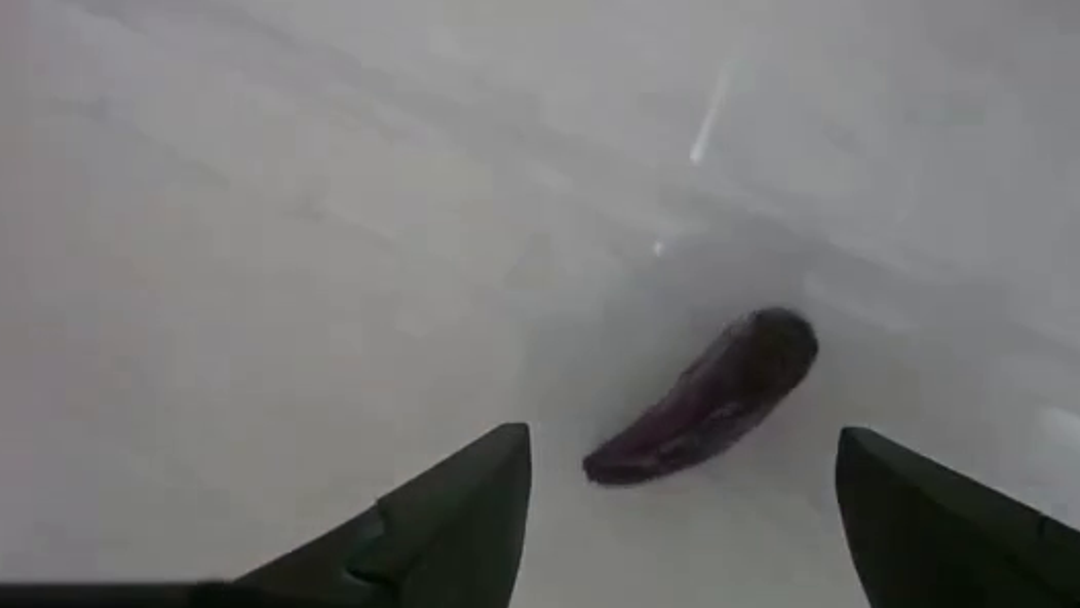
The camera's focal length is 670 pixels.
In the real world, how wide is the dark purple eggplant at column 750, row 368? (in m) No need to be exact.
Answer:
0.02
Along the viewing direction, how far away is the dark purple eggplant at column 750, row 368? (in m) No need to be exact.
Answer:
0.14
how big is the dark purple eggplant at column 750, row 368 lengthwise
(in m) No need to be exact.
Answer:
0.05
